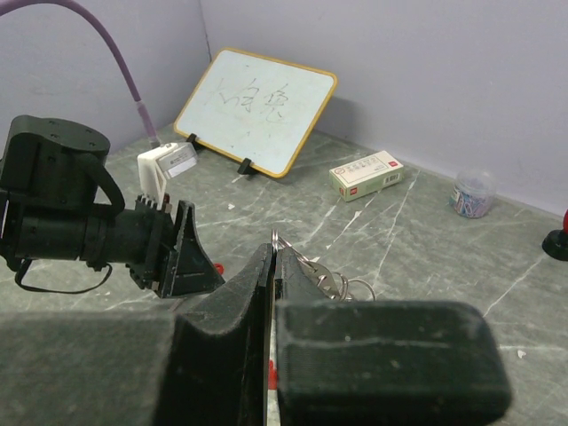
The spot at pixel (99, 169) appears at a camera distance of 11.1 in.
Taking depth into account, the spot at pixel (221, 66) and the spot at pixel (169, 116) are 7.5 in apart.
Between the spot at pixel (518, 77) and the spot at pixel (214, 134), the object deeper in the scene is the spot at pixel (214, 134).
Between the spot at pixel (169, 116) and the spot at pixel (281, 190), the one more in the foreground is the spot at pixel (281, 190).
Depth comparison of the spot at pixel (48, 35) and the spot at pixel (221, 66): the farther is the spot at pixel (221, 66).
